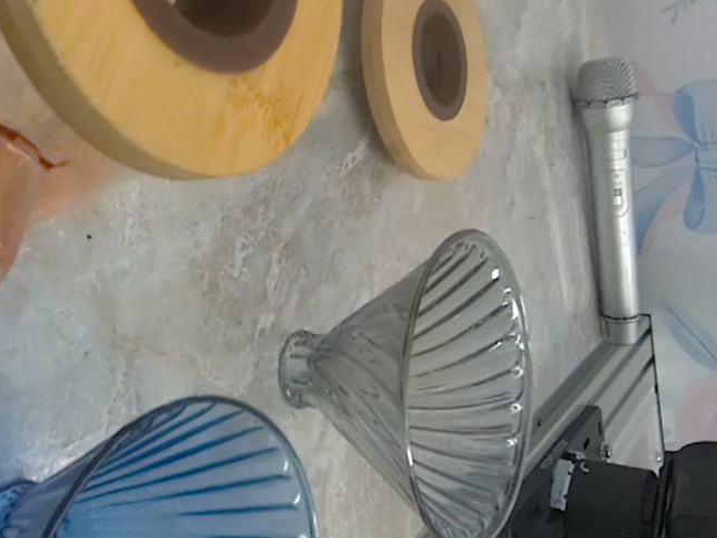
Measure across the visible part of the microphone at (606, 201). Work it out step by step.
Actual size ≈ 23.2 cm
Edge pixels: (603, 58), (609, 341)
Size in the image = √((609 − 603)² + (341 − 58)²) = 283 px
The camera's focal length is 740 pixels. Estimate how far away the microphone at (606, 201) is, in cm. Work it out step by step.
Depth = focal length × actual size ÷ size in the image = 740 × 23.2 ÷ 283 = 60.7 cm
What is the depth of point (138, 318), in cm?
26.2
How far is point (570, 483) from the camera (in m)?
0.526
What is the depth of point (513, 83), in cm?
53.8
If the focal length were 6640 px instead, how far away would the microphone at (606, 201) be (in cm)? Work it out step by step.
Depth = focal length × actual size ÷ size in the image = 6640 × 23.2 ÷ 283 = 544.3 cm
